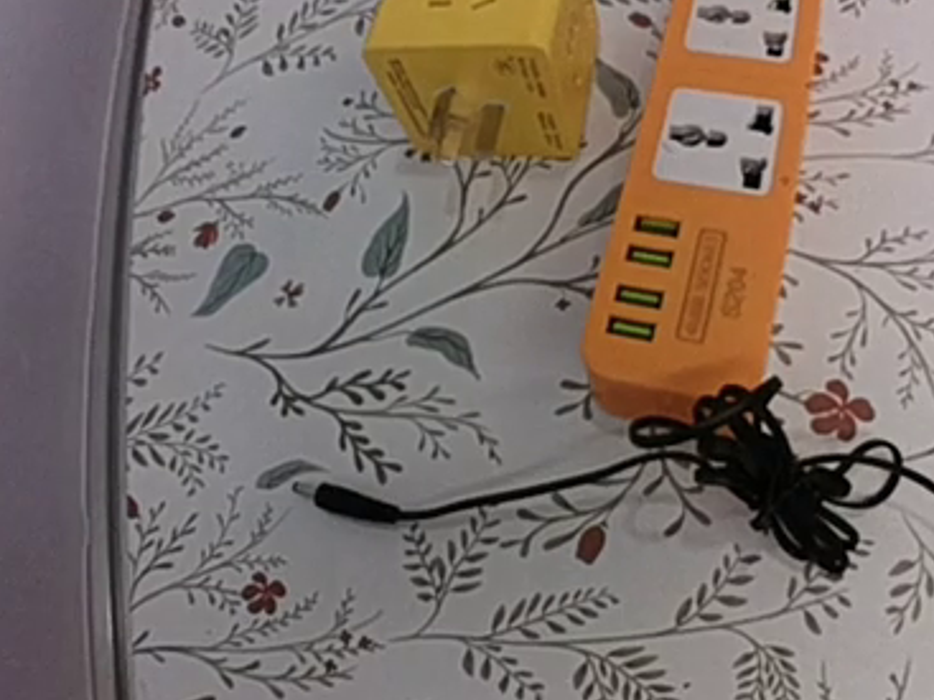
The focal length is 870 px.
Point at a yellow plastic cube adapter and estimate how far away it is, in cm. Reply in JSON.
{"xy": [484, 39], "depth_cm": 24.2}
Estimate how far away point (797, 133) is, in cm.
23.7
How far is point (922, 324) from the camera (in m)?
0.24
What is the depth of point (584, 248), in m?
0.28
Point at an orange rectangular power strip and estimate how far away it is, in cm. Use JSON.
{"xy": [688, 291], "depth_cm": 22.6}
